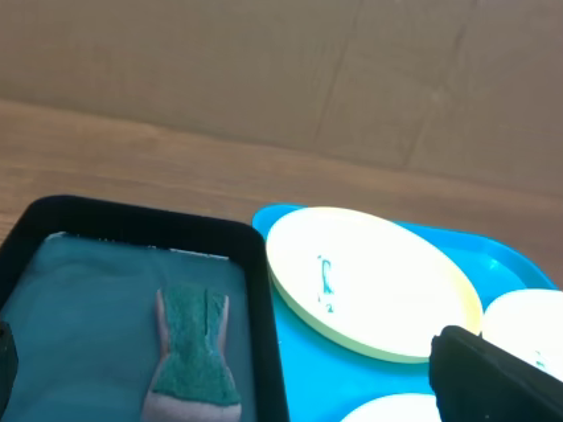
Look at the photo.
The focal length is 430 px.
[request] You're looking through the wrist camera. How would you move to aim straight at the sponge?
[reply] 1.8 cm left, then 13.8 cm down
[request] Does the plate located at 372,285 lie closer than 20 cm to the tips of the claw? Yes or no?
[reply] no
[request] Looking at the image, how far left or right of the fingertips is the tray located at 336,379?
[reply] 7.6 cm right
[request] Is the tray located at 336,379 still farther away than 30 cm along the line the tool tip is pointing? Yes or no?
[reply] no
[request] What is the depth value of the sponge?
[reply] 23.9 cm
